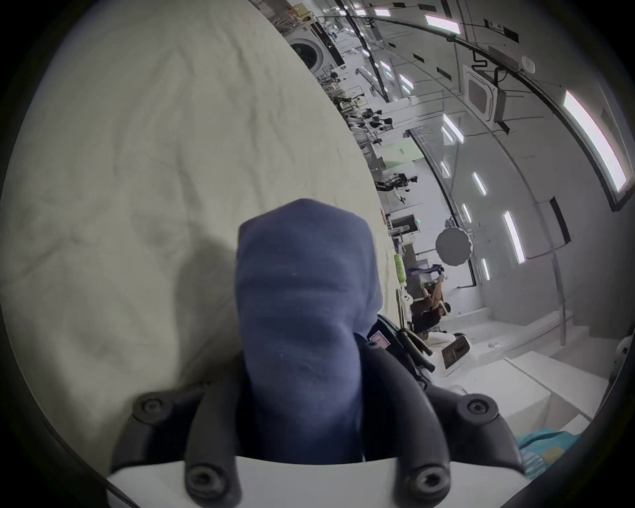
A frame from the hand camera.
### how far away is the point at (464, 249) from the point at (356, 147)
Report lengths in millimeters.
approx. 3607 millimeters

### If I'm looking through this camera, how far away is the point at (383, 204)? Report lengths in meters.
approx. 5.049 meters

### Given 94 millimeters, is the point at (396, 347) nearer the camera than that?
no

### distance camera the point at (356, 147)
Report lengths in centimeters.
approx. 90.1 centimeters

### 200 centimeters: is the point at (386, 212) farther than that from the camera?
yes

